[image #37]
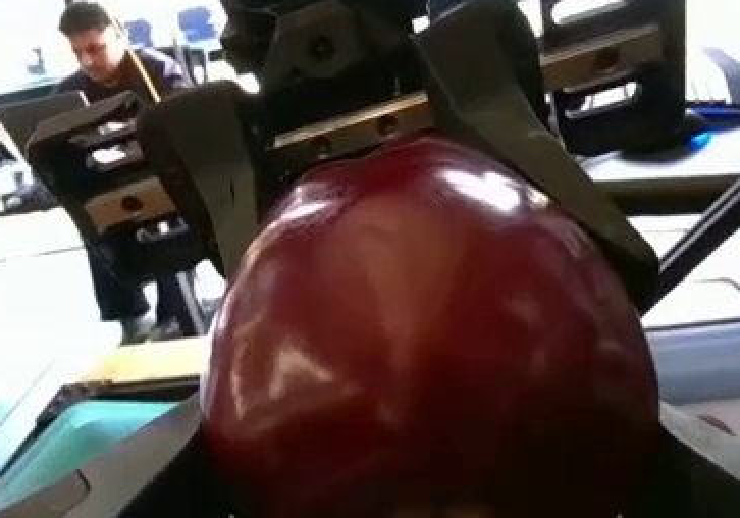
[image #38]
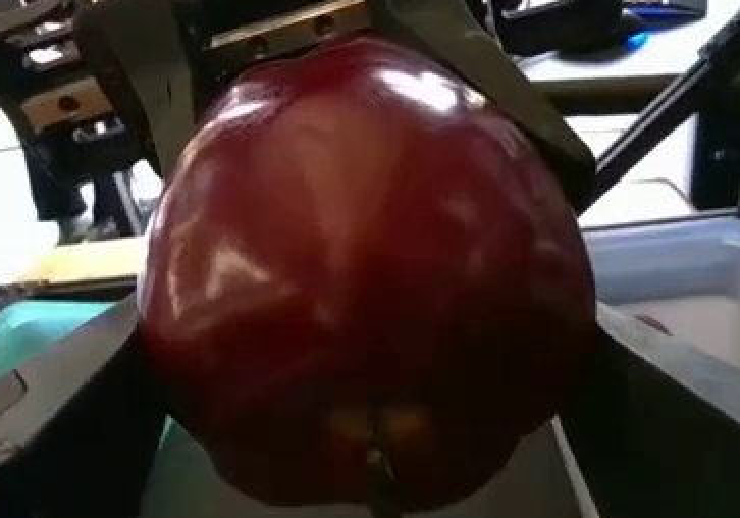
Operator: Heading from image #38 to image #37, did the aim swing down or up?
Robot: up
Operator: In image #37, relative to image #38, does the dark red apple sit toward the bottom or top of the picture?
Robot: bottom
